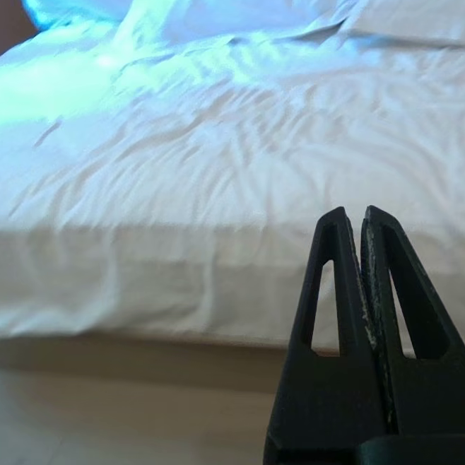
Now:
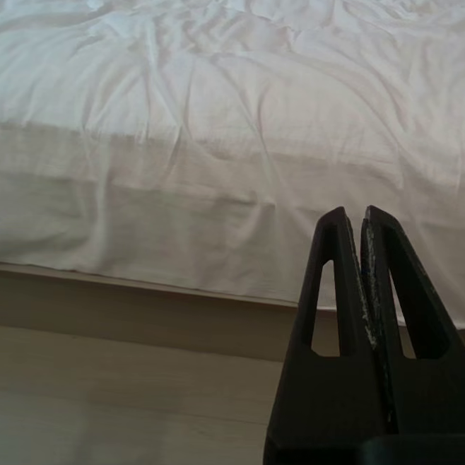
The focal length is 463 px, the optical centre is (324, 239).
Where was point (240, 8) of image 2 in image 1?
[302, 103]
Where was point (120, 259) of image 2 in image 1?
[223, 320]
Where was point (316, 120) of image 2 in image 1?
[372, 198]
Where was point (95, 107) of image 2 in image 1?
[201, 206]
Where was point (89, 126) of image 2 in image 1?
[197, 221]
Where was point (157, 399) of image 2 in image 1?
[257, 440]
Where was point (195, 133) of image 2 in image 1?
[278, 218]
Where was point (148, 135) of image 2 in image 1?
[243, 223]
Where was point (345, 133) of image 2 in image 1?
[397, 207]
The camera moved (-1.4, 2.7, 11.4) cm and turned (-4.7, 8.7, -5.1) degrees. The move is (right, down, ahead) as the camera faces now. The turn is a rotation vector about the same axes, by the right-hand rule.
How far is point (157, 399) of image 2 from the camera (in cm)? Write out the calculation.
Match in image 1: (257, 440)
Lens distortion: small
Corrected for the turn = (257, 440) rotated by (4.7, -8.7, 5.1) degrees = (170, 393)
Disparity in x = 170 − 157 = 13 px
Pixels from centre = 170 − 324 = -154 px
Depth = (focal length × move right − pixels from centre × move ahead) / disparity = (463 × (-1.4) − (-154) × 11.4) / 13 = (-648.2 − (-1755.6)) / 13 = 1107.4 / 13 = 85.2 cm
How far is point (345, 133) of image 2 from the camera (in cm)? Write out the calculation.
Match in image 1: (397, 207)
Lens distortion: small
Corrected for the turn = (397, 207) rotated by (4.7, -8.7, 5.1) degrees = (331, 173)
Disparity in y = 173 − 133 = 40 px
Pixels from centre = 173 − 239 = -66 px
Depth = (focal length × move down − pixels from centre × move ahead) / disparity = (463 × 2.7 − (-66) × 11.4) / 40 = (1250.1 − (-752.4)) / 40 = 2002.5 / 40 = 50.1 cm
